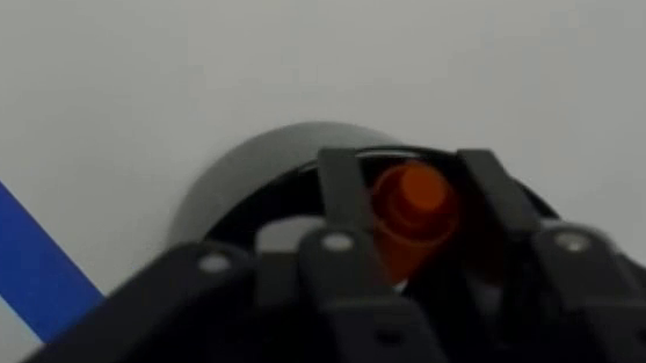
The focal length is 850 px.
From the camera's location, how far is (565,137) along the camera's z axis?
0.921ft

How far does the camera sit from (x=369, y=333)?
0.100 metres

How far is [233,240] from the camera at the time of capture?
0.591 ft

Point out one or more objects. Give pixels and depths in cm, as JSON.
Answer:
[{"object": "red marker", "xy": [413, 219], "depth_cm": 15.6}]

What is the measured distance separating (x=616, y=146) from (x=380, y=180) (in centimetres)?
14.8

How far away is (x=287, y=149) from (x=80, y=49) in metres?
0.071

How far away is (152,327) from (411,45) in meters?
0.180

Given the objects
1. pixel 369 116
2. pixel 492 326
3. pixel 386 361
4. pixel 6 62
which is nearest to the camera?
pixel 386 361

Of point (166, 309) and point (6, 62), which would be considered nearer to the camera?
point (166, 309)

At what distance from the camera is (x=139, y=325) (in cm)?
10.6

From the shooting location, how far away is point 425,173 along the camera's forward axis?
0.159 metres

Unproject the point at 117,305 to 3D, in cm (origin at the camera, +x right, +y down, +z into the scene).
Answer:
(-2.7, 1.6, 11.0)

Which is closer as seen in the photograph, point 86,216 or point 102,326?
point 102,326

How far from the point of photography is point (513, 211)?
143mm

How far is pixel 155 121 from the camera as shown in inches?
10.20

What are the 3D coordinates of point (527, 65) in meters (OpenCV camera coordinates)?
(0.064, -0.037, 0.275)

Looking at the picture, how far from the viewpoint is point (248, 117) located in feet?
0.864

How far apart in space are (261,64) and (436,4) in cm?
5.8
